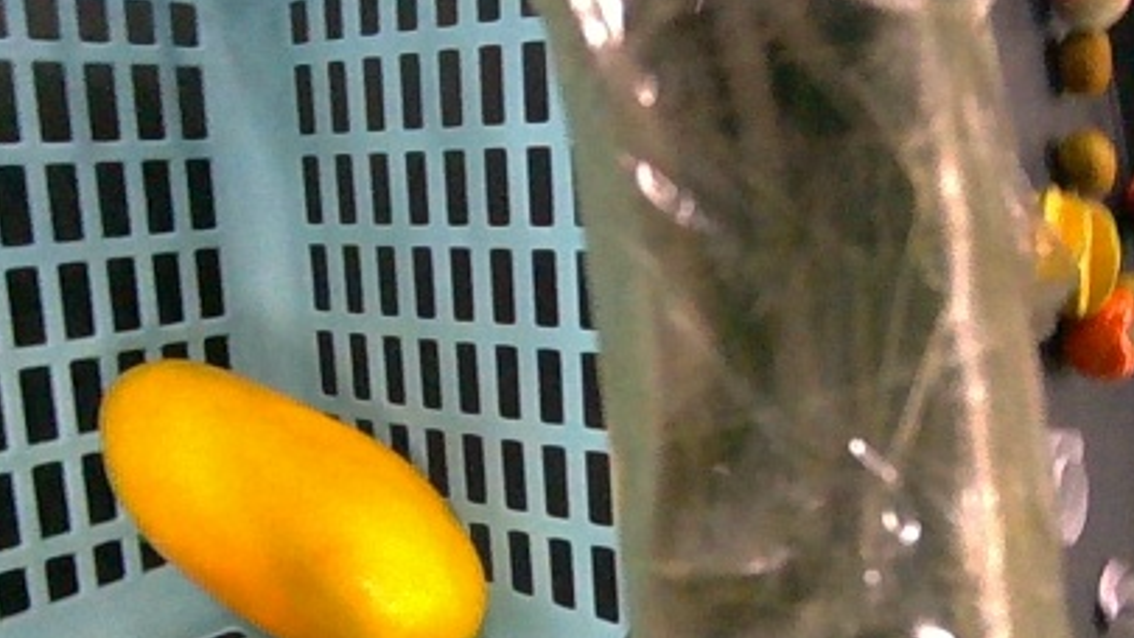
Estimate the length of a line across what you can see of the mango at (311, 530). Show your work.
Real size ~ 12.6 cm
Endpoints: (105, 399), (479, 637)
Size in the image = sqrt((479 - 105)**2 + (637 - 399)**2) = 443 px
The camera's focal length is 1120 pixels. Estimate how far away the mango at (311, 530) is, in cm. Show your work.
Distance from the camera = focal length * real size / size in the image = 1120 * 12.6 / 443 = 31.9 cm
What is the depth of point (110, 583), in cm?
32.8
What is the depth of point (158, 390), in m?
0.314
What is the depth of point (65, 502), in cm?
31.9
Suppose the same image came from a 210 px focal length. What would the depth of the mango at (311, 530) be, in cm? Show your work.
Distance from the camera = focal length * real size / size in the image = 210 * 12.6 / 443 = 6.0 cm
